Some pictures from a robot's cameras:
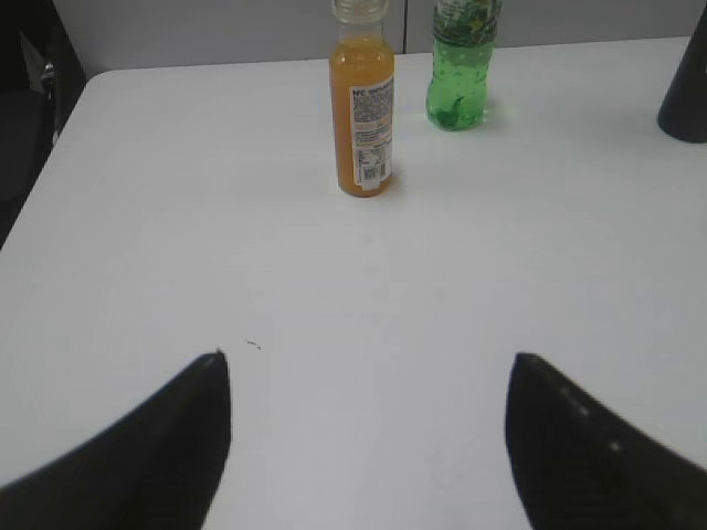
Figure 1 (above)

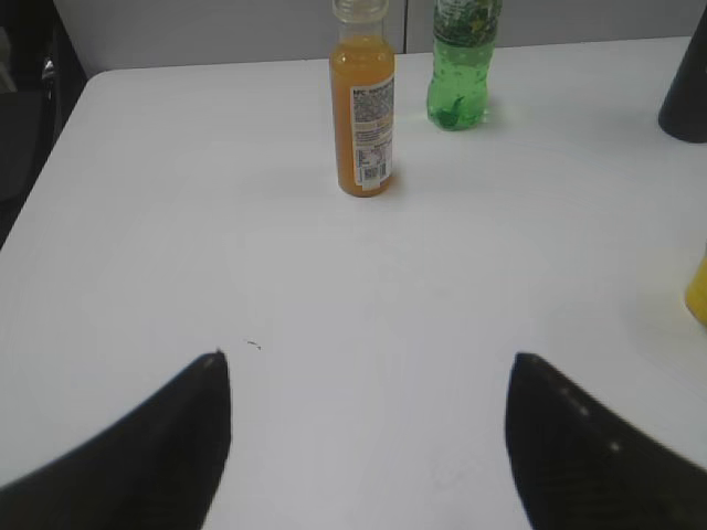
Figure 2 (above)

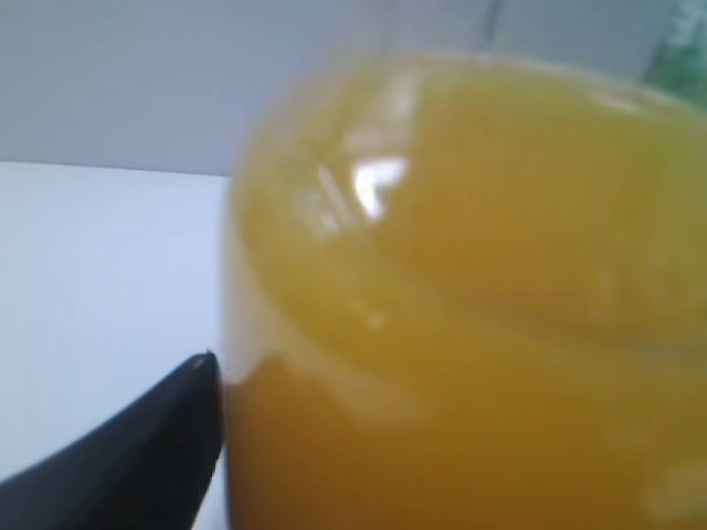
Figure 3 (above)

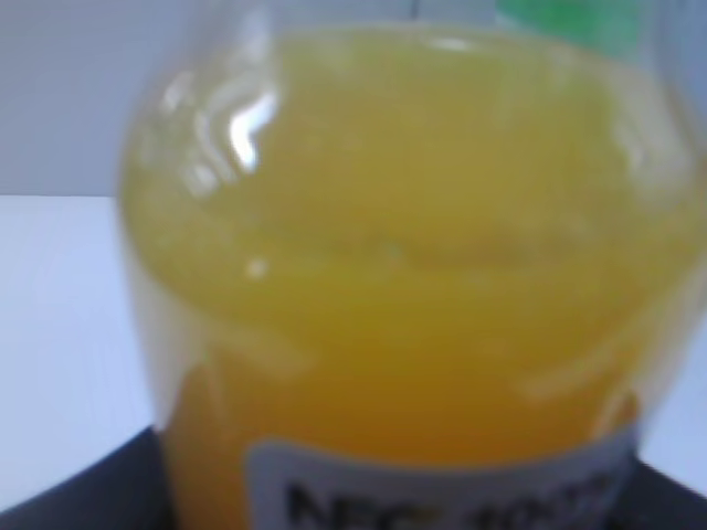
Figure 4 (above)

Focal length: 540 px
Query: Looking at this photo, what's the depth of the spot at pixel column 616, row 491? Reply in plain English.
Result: The spot at pixel column 616, row 491 sits 70 mm from the camera.
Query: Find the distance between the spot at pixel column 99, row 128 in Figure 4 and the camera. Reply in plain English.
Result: The camera's distance to the spot at pixel column 99, row 128 in Figure 4 comes out to 352 mm.
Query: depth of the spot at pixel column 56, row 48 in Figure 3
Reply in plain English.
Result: From where the picture was taken, the spot at pixel column 56, row 48 in Figure 3 is about 258 mm away.
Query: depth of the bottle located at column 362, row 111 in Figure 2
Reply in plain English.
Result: The range from the camera to the bottle located at column 362, row 111 in Figure 2 is 435 mm.
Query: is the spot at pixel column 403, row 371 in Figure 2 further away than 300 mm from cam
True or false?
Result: true
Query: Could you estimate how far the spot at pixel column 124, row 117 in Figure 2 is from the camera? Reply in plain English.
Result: The spot at pixel column 124, row 117 in Figure 2 is at a depth of 591 mm.
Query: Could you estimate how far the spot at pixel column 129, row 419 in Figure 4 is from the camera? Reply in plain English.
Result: The camera depth at the spot at pixel column 129, row 419 in Figure 4 is 225 mm.
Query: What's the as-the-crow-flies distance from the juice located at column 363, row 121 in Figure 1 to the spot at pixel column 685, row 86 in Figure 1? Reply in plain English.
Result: The direct distance between the juice located at column 363, row 121 in Figure 1 and the spot at pixel column 685, row 86 in Figure 1 works out to 313 mm.
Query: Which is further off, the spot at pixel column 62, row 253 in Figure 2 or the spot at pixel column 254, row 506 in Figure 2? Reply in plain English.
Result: Comparing the spot at pixel column 62, row 253 in Figure 2 with the spot at pixel column 254, row 506 in Figure 2, the object at greater depth is the spot at pixel column 62, row 253 in Figure 2.
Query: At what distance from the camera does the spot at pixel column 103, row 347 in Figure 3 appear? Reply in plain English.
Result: The camera's distance to the spot at pixel column 103, row 347 in Figure 3 comes out to 186 mm.
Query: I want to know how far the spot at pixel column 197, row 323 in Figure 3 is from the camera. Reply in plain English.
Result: The camera's distance to the spot at pixel column 197, row 323 in Figure 3 comes out to 201 mm.
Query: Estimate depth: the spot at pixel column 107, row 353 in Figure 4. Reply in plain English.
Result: From the lens, the spot at pixel column 107, row 353 in Figure 4 is about 251 mm away.
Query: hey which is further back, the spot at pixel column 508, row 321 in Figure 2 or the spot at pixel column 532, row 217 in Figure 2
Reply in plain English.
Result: Of the spot at pixel column 508, row 321 in Figure 2 and the spot at pixel column 532, row 217 in Figure 2, the camera is farther from the spot at pixel column 532, row 217 in Figure 2.
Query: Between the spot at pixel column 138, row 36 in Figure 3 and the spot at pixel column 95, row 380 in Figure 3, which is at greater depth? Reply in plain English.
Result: Depth comparison of the spot at pixel column 138, row 36 in Figure 3 and the spot at pixel column 95, row 380 in Figure 3: the farther is the spot at pixel column 138, row 36 in Figure 3.
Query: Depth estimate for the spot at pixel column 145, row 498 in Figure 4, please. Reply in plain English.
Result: The spot at pixel column 145, row 498 in Figure 4 is at a depth of 68 mm.
